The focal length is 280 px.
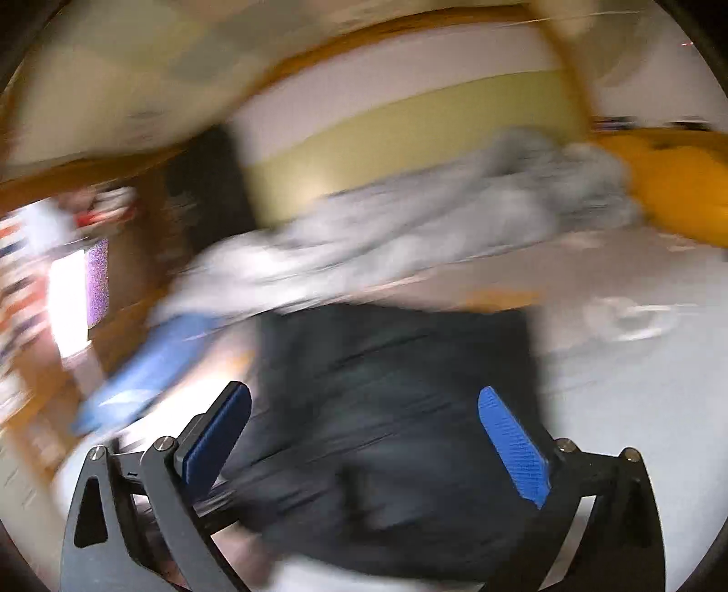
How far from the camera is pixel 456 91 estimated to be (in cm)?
79.5

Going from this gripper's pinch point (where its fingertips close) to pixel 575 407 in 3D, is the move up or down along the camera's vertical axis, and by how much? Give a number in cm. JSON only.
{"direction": "down", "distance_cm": 7.0}

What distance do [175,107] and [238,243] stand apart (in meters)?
0.565

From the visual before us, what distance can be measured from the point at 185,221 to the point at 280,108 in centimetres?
66.3

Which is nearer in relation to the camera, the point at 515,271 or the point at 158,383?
the point at 515,271

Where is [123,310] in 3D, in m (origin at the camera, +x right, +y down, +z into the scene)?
(-0.988, 0.019, 0.861)

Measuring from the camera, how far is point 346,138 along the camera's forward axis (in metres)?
0.941

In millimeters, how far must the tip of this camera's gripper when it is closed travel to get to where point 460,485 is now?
157

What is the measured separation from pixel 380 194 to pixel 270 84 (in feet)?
2.477

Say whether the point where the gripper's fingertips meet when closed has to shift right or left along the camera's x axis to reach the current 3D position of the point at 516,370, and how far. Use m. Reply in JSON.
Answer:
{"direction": "right", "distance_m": 0.186}

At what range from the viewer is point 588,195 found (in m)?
0.568

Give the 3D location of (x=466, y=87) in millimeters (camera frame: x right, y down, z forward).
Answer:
(401, -834, 780)

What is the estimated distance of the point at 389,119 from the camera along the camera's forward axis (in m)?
0.887

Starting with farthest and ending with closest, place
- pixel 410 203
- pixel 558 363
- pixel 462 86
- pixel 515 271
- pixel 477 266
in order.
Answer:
pixel 462 86, pixel 410 203, pixel 477 266, pixel 515 271, pixel 558 363

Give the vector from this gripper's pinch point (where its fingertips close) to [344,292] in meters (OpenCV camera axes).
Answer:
(-0.047, -0.074, 0.615)

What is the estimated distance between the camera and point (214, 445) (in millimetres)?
77

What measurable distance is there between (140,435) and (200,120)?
3.787 feet

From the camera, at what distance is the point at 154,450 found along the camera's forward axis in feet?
0.206

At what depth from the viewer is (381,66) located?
2.585 feet

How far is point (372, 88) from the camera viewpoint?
0.838 meters

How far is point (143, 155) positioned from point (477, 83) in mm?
1521

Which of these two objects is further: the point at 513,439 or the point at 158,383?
the point at 158,383

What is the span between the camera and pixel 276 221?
3.676 feet

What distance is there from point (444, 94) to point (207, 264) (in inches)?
42.91

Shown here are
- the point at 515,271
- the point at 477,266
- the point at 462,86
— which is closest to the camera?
the point at 515,271

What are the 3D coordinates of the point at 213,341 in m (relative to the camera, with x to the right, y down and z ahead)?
(-0.511, 0.122, 0.872)
